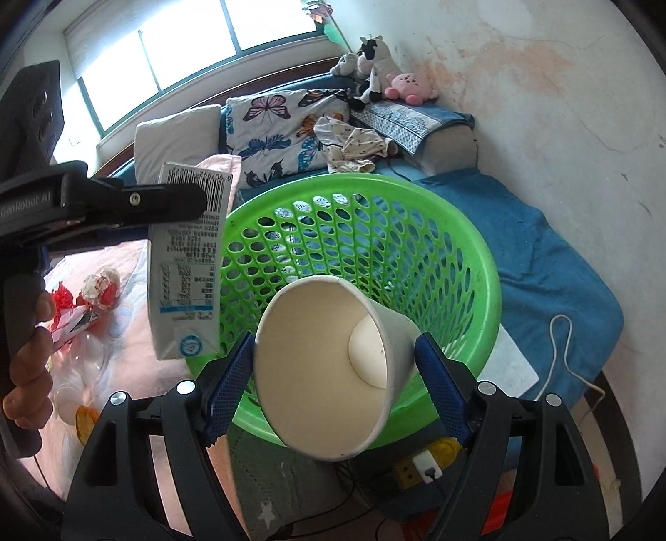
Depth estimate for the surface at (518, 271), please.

47.8cm

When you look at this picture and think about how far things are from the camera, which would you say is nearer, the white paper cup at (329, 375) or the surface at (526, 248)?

the white paper cup at (329, 375)

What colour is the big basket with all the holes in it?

The basket is bright green.

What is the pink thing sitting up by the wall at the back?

A pink stuffed toy.

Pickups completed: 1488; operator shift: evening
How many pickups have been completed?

1488 pickups have been completed.

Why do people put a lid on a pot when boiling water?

A lid traps the heat, so the water boils faster.

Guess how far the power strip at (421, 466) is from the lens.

26.0cm

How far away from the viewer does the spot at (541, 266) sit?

46.7cm

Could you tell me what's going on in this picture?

A black gripper holds a pale cup over a green plastic basket, while another black gripper holds a white packet with printed text at the left, in a room with cushions and soft toys by a window.

